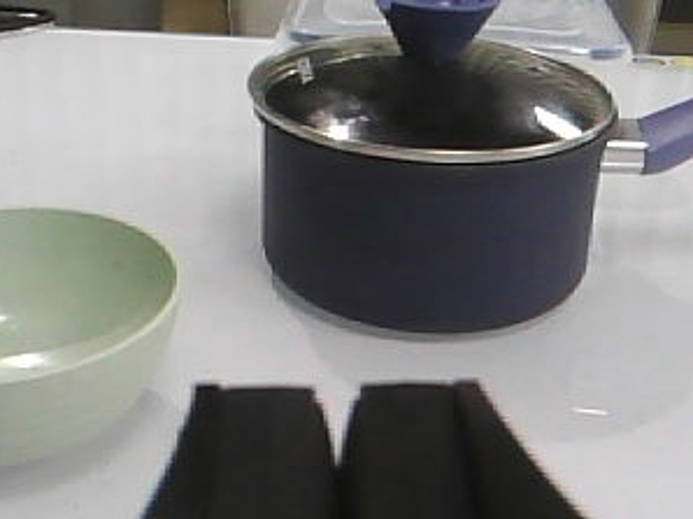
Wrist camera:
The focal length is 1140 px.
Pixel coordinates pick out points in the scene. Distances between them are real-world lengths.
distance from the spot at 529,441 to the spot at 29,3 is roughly 129.2 cm
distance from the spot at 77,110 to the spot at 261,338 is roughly 31.2 cm
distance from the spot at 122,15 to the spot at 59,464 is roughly 116.0 cm
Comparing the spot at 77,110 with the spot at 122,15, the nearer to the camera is the spot at 77,110.
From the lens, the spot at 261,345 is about 50.5 cm away.
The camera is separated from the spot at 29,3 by 156.0 cm.
